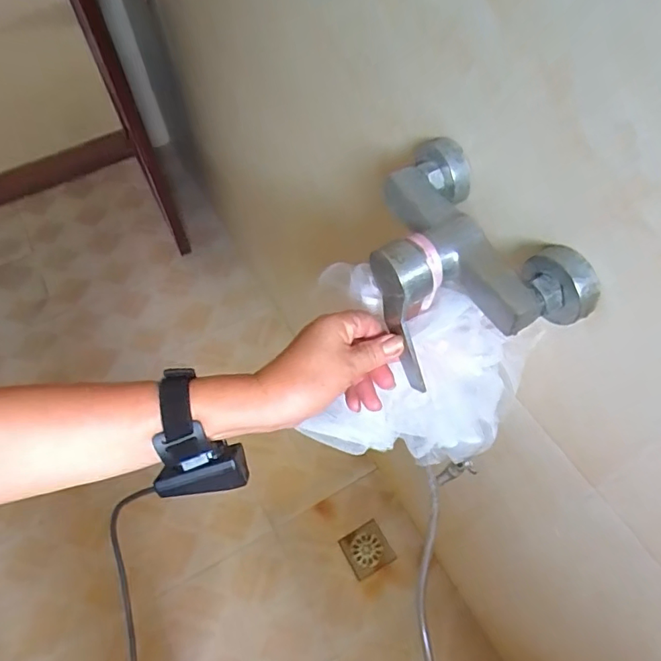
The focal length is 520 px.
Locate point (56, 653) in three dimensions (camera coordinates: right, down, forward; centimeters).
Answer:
(-60.2, 70.8, 113.5)

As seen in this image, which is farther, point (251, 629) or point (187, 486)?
point (251, 629)

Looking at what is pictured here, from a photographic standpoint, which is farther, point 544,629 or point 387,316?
point 544,629

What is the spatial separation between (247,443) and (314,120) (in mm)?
821

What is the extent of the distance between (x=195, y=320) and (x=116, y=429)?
4.648 ft

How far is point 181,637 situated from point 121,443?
1.00 m

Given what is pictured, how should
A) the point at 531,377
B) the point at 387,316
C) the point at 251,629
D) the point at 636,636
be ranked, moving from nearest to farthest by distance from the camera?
the point at 387,316 < the point at 531,377 < the point at 636,636 < the point at 251,629

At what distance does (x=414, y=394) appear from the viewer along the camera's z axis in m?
0.46

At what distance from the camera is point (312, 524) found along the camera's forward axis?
1.28 meters

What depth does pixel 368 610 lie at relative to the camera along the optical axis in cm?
116.4

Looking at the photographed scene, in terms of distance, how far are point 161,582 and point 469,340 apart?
3.551ft

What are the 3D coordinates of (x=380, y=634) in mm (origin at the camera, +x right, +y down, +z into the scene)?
(109, 662, 1127)

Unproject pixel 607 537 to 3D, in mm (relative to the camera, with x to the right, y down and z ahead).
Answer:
(279, 208, 522)

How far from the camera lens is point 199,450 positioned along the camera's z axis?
1.249 ft

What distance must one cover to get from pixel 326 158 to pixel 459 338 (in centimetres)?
94.8

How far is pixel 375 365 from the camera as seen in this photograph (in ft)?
1.39

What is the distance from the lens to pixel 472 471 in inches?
30.05

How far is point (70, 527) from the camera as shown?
131.3 cm

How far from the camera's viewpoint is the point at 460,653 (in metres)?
1.11

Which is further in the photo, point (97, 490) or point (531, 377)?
point (97, 490)

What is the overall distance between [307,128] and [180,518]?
992 mm

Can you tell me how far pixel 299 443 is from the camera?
1.39 m

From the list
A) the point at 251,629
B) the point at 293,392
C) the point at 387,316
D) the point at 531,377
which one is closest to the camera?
the point at 293,392
